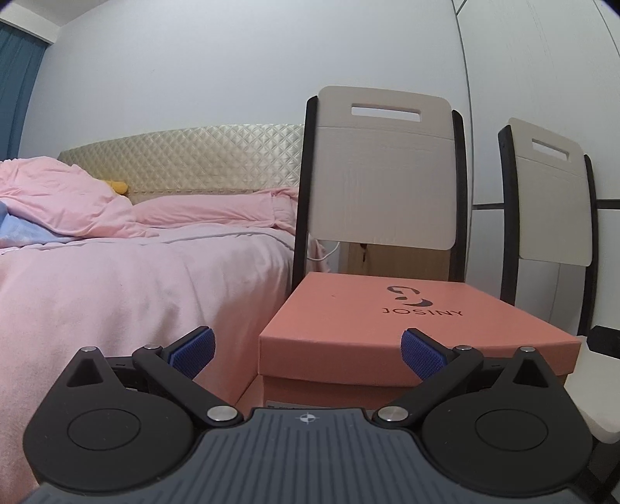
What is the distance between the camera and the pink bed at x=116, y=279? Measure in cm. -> 19
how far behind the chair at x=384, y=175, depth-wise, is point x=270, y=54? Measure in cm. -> 79
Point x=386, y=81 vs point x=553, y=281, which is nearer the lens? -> point x=553, y=281
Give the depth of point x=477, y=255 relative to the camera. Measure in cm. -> 132
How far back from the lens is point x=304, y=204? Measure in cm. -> 57
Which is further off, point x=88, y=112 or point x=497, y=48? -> point x=88, y=112
